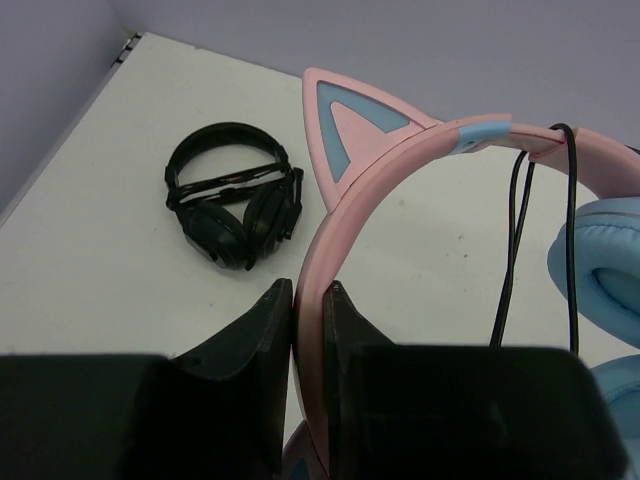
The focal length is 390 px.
- Which of pixel (117, 320) and the pink headband at pixel (400, 150) is the camera farther from?
[A] pixel (117, 320)
[B] the pink headband at pixel (400, 150)
- [A] pixel (117, 320)
- Estimate how far the pink headband at pixel (400, 150) lies from pixel (348, 81) in the physical scene.
[A] 7 mm
[B] 33 mm
[C] 69 mm
[D] 16 mm
- [B] 33 mm
- Pixel (303, 369) from pixel (400, 133), distance?
[A] 19 mm
[B] 41 mm
[C] 90 mm
- [C] 90 mm
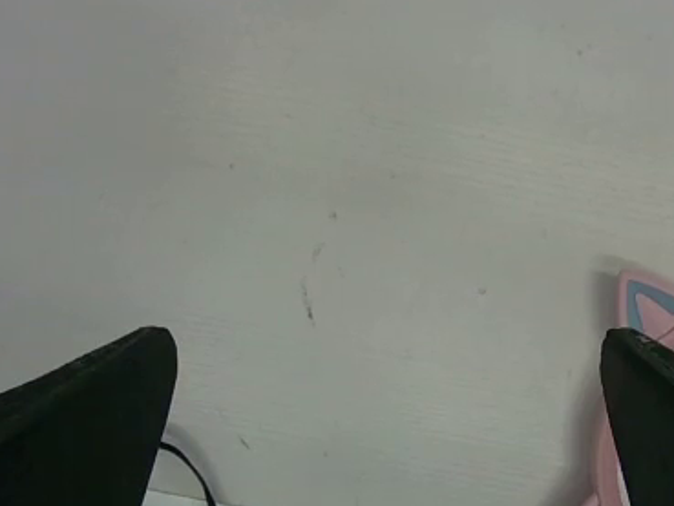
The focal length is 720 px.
- Estimate how far pixel (481, 81) lies from pixel (105, 134) in the physical scene.
[A] 417 mm
[B] 104 mm
[C] 208 mm
[D] 835 mm
- [C] 208 mm
- Pixel (585, 280) from pixel (452, 318), distance?
[A] 55 mm
[B] 78 mm
- [B] 78 mm
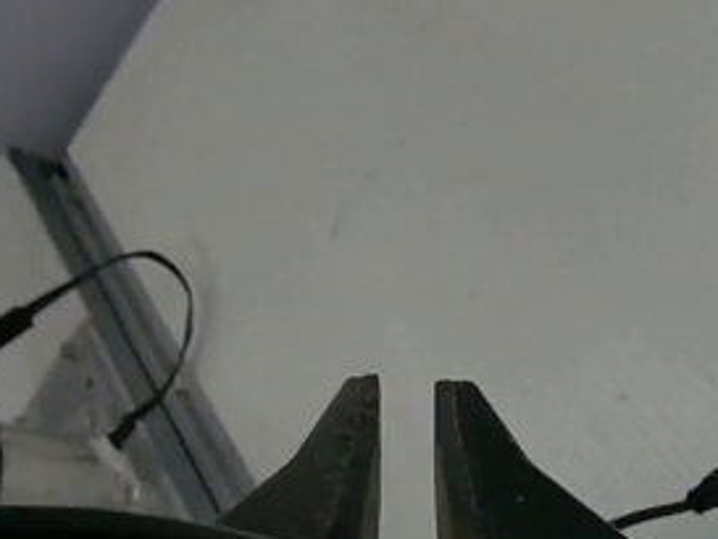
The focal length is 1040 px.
- Estimate how far pixel (506, 498) lies from pixel (595, 159) in the physical scene.
[A] 723 mm
[B] 492 mm
[C] 228 mm
[D] 335 mm
- [D] 335 mm
- Pixel (550, 264) from pixel (32, 135), distance?
[A] 468 mm
[B] 284 mm
[C] 1270 mm
[D] 771 mm
- [A] 468 mm
